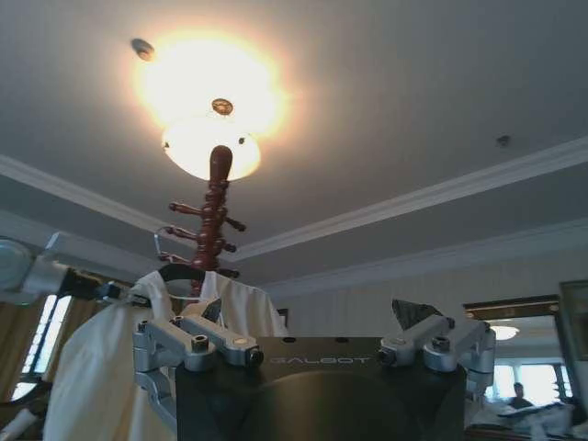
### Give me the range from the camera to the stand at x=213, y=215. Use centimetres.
It's 117 centimetres away.

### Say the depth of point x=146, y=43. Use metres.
About 1.91 metres from the camera.

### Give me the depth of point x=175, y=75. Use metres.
The camera is 2.09 metres from point x=175, y=75.

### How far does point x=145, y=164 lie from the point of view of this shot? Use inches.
The camera is 117 inches from point x=145, y=164.

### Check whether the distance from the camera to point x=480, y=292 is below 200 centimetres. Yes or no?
No.

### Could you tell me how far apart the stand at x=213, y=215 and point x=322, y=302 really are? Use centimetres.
About 369 centimetres apart.

